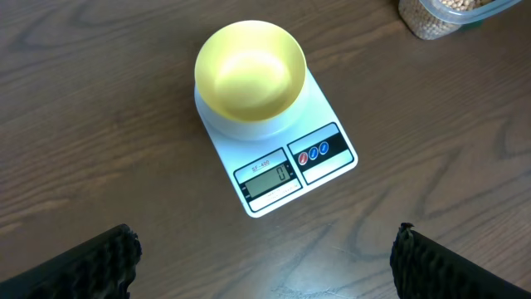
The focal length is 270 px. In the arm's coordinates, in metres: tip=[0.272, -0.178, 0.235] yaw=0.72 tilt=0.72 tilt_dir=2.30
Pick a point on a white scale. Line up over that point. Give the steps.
White scale: pixel (279, 166)
Where the gripper would land: (267, 228)
Error right in the picture ≈ 0.014 m
Error up in the picture ≈ 0.072 m
Picture right, in the arm's axes = (cos(yaw), sin(yaw)) = (cos(0.72), sin(0.72)) = (0.752, 0.659)
Picture up, in the arm's axes = (-sin(yaw), cos(yaw)) = (-0.659, 0.752)
Move = error right × picture right + error up × picture up = 0.014 × (0.752, 0.659) + 0.072 × (-0.659, 0.752) = (-0.037, 0.063) m
Target = tip + move = (0.272, -0.178) + (-0.037, 0.063) = (0.235, -0.115) m
Length of the move = √((-0.037)² + 0.063²) = 0.073 m
Lined up already (within 0.02 m)? 0.073 ≥ 0.02, so no
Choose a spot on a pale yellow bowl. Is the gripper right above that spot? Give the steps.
Pale yellow bowl: pixel (251, 61)
Where the gripper would land: (267, 228)
Error right in the picture ≈ -0.021 m
Error up in the picture ≈ 0.196 m
Picture right, in the arm's axes = (cos(yaw), sin(yaw)) = (cos(0.72), sin(0.72)) = (0.752, 0.659)
Picture up, in the arm's axes = (-sin(yaw), cos(yaw)) = (-0.659, 0.752)
Move = error right × picture right + error up × picture up = -0.021 × (0.752, 0.659) + 0.196 × (-0.659, 0.752) = (-0.145, 0.134) m
Target = tip + move = (0.272, -0.178) + (-0.145, 0.134) = (0.127, -0.044) m
Length of the move = √((-0.145)² + 0.134²) = 0.197 m
Lined up (within 0.02 m)? 0.197 ≥ 0.02, so no
